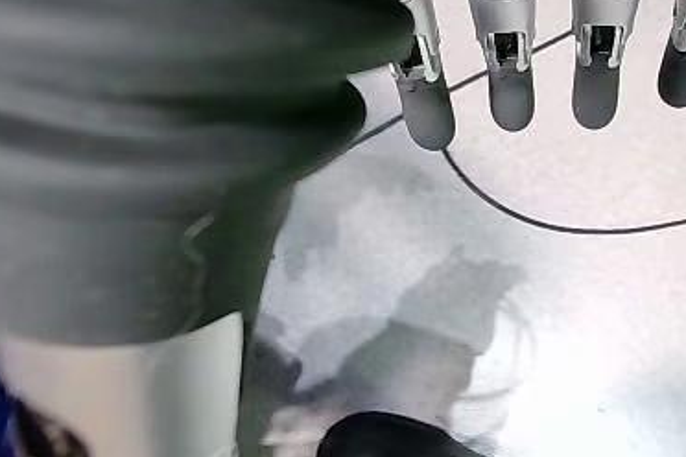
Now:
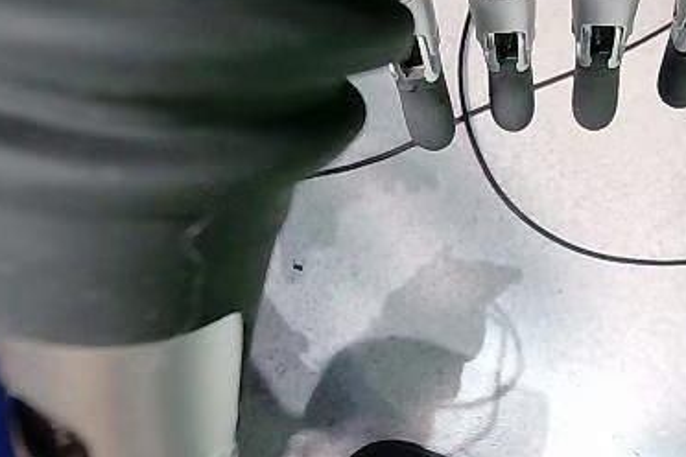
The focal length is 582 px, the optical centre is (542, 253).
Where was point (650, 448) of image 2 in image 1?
[612, 403]
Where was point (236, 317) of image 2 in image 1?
on the gripper
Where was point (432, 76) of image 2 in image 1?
on the gripper
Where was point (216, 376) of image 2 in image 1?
on the gripper
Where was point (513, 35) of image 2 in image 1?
on the gripper
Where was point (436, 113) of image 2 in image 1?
on the gripper
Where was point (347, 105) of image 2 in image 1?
on the gripper
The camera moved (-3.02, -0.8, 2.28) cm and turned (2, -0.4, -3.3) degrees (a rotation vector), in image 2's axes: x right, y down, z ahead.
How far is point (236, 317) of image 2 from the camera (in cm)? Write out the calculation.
In image 1: it moves with the camera, so can't triangulate
Depth ~ 7.3 cm
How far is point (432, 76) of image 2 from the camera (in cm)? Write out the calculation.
In image 1: it moves with the camera, so can't triangulate
Depth ~ 16.8 cm
